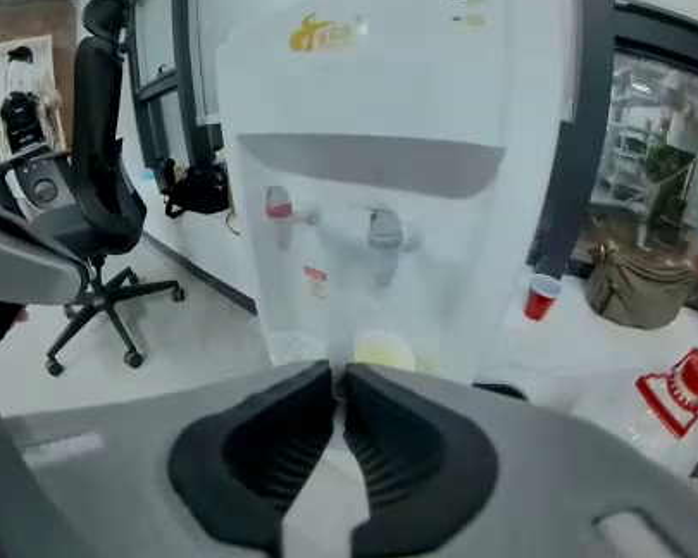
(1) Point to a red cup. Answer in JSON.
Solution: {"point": [536, 302]}
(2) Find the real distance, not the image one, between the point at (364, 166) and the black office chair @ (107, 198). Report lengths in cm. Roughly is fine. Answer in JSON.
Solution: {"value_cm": 96}
